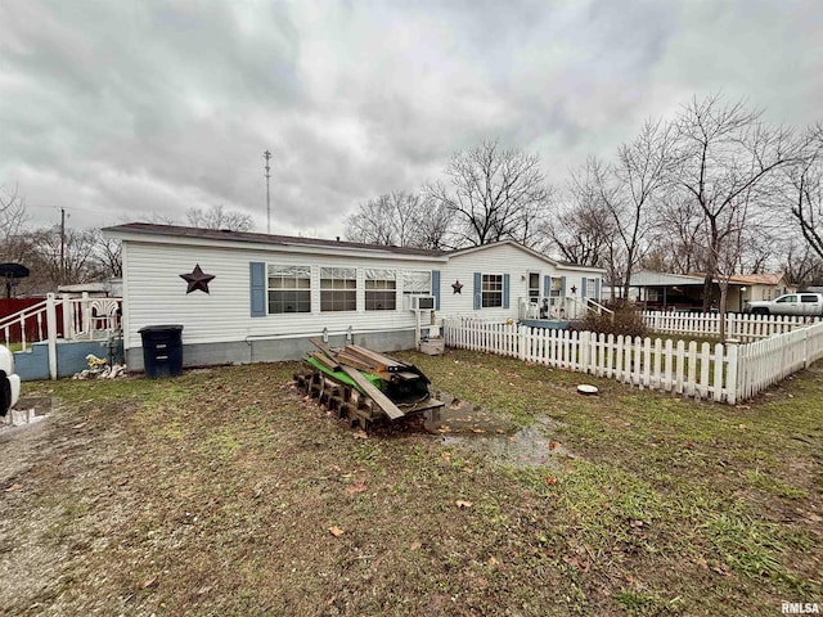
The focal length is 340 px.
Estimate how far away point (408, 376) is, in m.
4.621
